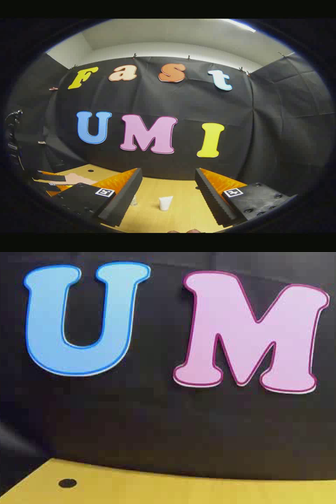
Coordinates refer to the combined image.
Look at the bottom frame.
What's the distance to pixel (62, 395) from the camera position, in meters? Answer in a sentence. The estimated depth of pixel (62, 395) from the camera is 0.732 meters.
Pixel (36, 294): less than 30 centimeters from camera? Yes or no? no
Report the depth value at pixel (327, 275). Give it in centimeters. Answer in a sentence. Measured from the camera, pixel (327, 275) is 60.9 centimeters away.
